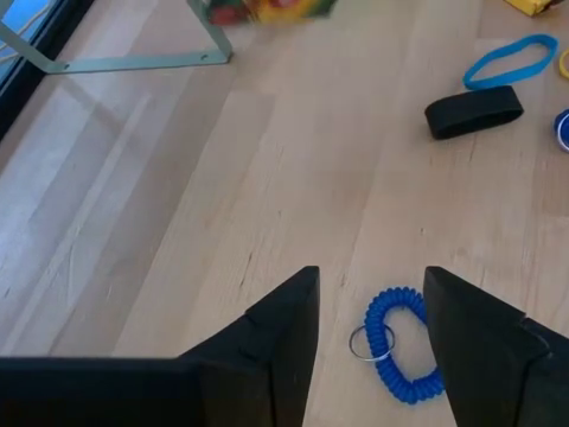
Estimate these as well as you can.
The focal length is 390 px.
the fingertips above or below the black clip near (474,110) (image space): below
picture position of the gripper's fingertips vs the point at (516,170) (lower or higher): lower
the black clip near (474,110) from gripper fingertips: 0.167 metres
